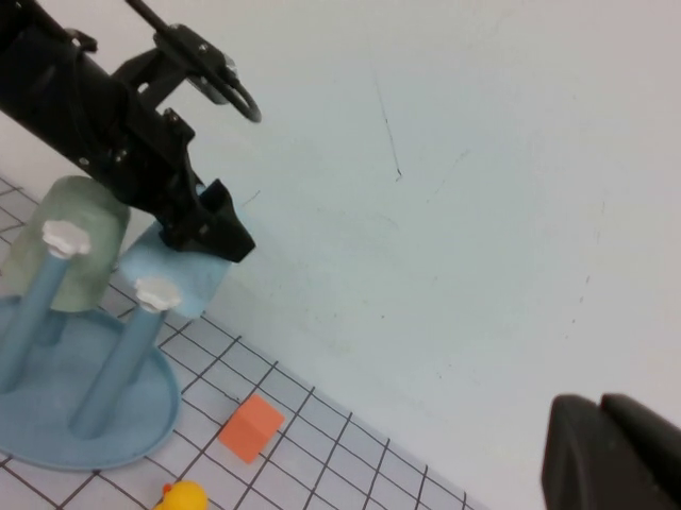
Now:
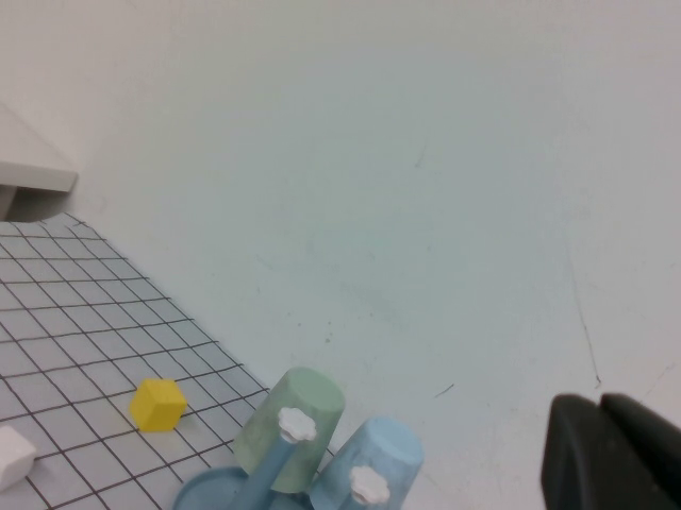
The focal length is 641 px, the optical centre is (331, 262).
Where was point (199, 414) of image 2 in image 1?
out of view
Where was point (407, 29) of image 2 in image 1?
out of view
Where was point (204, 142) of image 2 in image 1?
out of view
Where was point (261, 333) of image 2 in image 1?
[37, 147]
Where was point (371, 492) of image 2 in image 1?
[160, 298]
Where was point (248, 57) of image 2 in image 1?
out of view
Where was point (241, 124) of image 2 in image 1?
out of view
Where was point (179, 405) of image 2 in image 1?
out of view
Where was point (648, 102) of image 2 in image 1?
out of view
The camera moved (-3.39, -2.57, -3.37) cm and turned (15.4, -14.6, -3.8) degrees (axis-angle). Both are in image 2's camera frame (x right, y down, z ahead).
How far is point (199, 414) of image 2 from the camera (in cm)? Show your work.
Match in image 1: out of view, so can't triangulate
Estimated depth ≈ 60.2 cm
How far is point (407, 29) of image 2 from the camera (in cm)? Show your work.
Match in image 1: out of view, so can't triangulate
Estimated depth ≈ 61.4 cm
